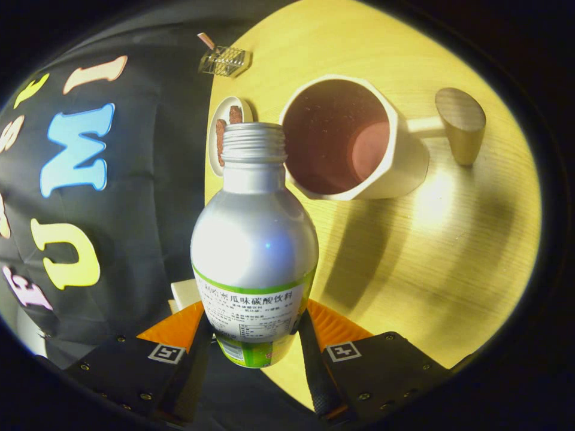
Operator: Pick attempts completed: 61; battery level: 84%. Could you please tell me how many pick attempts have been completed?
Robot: 61 pick attempts have been completed.
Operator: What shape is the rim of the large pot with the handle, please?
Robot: Roughly a rounded polygon.
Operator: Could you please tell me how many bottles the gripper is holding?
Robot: The gripper is holding one bottle.
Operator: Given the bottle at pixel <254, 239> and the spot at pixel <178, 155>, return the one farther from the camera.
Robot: spot at pixel <178, 155>
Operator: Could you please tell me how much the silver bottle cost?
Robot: Can't tell from the photo.
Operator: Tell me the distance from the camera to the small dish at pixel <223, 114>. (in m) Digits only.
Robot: 0.437
